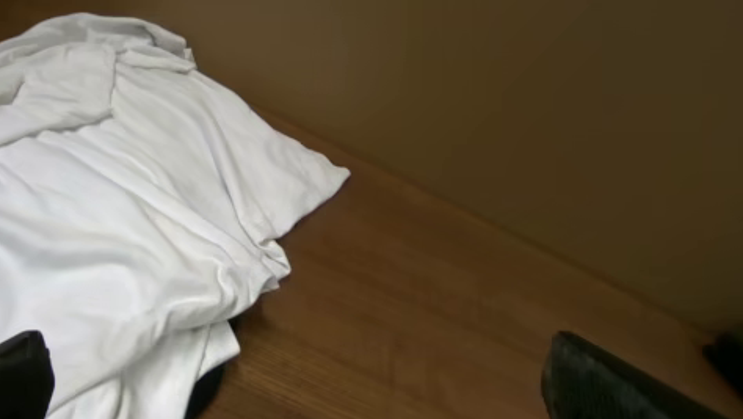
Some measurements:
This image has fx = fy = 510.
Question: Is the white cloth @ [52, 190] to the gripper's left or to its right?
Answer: left

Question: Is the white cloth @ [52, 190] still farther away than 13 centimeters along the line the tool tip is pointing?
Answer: yes

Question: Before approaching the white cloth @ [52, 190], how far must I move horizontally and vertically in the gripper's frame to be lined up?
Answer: left 15.3 centimeters / down 7.3 centimeters

